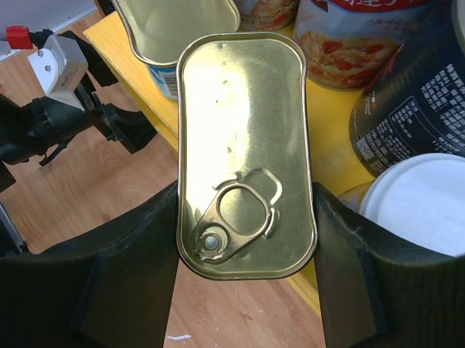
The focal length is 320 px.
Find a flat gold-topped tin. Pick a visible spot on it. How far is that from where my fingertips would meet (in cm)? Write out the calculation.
Where the fingertips would meet: pixel (248, 189), depth: about 14.9 cm
Flat gold-topped tin: pixel (244, 158), depth: about 12.2 cm
Ahead = object depth - fingertip depth = 12.2 - 14.9 = -2.7 cm
Right of the fingertips: about 0.0 cm
Down from the fingertips: about -1.5 cm
Total distance = sqrt(ahead^2 + right^2 + down^2) = sqrt((-2.7)^2 + 0.0^2 + (-1.5)^2) = 3.1 cm
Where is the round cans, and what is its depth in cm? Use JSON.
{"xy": [430, 83], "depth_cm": 11.5}
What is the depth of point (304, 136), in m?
0.12
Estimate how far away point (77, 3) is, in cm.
62.9
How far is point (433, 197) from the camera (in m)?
0.11
